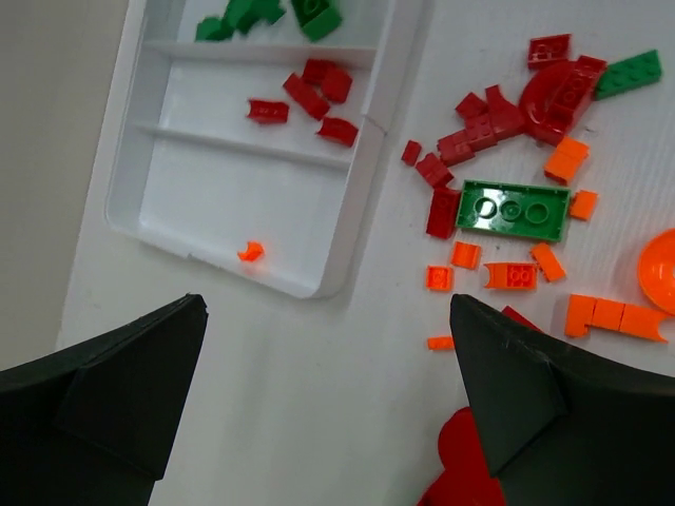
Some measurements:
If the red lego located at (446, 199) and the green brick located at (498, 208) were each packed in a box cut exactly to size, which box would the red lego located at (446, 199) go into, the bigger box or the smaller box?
the smaller box

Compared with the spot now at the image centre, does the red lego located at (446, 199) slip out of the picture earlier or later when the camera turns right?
later

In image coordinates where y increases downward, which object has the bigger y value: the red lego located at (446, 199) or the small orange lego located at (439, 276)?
the small orange lego

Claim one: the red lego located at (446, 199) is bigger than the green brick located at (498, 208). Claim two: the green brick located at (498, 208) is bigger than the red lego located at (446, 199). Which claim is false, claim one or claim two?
claim one

